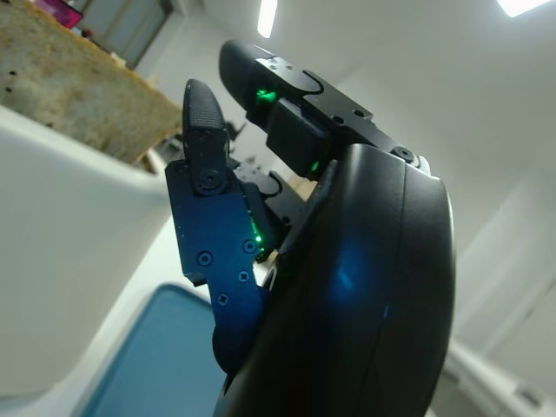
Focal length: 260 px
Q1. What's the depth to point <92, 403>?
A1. 0.177 meters

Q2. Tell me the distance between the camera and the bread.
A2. 0.134 meters

